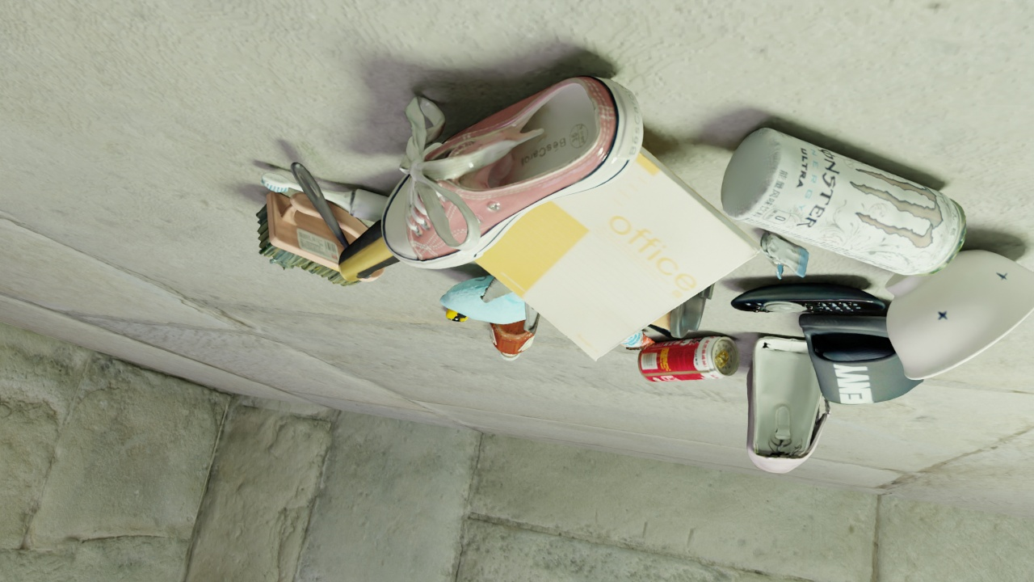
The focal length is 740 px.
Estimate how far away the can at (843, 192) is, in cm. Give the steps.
Edges: (728, 164), (958, 251)
Actual span across the line of sight ~ 15.6 cm
Span in pixels = sqrt((958 - 728)**2 + (251 - 164)**2) = 246 px
Distance from the camera = focal length * actual span / span in pixels = 740 * 15.6 / 246 = 46.9 cm
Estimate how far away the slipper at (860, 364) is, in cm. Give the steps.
Edges: (799, 317), (922, 380)
Actual span across the line of sight ~ 14.6 cm
Span in pixels = sqrt((922 - 799)**2 + (380 - 317)**2) = 138 px
Distance from the camera = focal length * actual span / span in pixels = 740 * 14.6 / 138 = 78.3 cm
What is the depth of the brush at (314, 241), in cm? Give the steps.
Edges: (266, 196), (368, 228)
Actual span across the line of sight ~ 10.7 cm
Span in pixels = sqrt((368 - 266)**2 + (228 - 196)**2) = 107 px
Distance from the camera = focal length * actual span / span in pixels = 740 * 10.7 / 107 = 74.0 cm
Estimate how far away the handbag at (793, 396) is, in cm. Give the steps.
Edges: (786, 336), (786, 473)
Actual span across the line of sight ~ 17.2 cm
Span in pixels = 473 - 336 = 137 px
Distance from the camera = focal length * actual span / span in pixels = 740 * 17.2 / 137 = 92.9 cm
